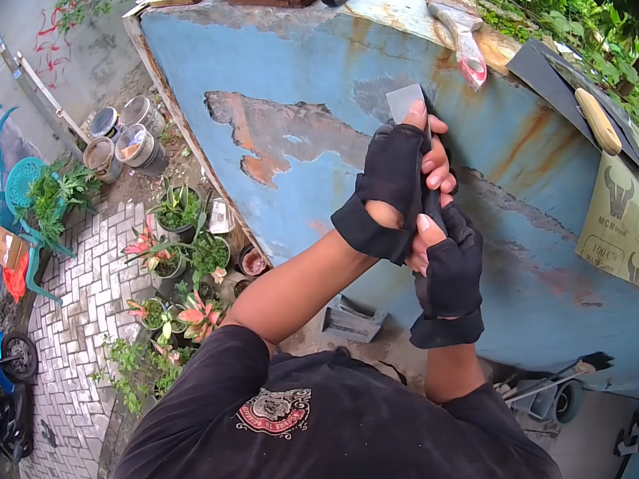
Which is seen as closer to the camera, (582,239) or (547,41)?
(582,239)

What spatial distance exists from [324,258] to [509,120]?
0.245m

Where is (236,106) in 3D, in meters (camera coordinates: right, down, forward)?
(-0.133, -0.208, 0.398)

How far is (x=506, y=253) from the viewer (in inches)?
16.65

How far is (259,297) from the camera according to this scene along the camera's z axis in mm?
344

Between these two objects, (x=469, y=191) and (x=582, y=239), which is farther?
(x=469, y=191)

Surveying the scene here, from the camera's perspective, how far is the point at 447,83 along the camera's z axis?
0.221 metres

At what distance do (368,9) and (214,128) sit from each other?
1.163 feet

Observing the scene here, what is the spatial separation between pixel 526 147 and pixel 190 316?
1.523 metres

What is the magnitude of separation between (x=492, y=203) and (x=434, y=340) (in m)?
0.208

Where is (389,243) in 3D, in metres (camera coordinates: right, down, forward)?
(0.067, 0.004, 0.267)

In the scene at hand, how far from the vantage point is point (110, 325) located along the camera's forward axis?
63.00 inches

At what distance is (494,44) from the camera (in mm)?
195

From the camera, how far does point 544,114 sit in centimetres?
18.7

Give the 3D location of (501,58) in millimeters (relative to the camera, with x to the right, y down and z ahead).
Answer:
(173, -176, 188)

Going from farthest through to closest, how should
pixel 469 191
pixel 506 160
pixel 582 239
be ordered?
pixel 469 191 > pixel 506 160 > pixel 582 239

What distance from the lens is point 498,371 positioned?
4.635 ft

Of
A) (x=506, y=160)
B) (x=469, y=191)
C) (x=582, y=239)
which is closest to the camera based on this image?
(x=582, y=239)

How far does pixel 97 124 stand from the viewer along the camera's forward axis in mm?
1923

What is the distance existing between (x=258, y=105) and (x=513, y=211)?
1.314 feet

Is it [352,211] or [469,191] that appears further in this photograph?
[469,191]

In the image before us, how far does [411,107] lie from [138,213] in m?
2.347

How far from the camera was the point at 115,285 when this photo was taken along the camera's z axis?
1.757 m
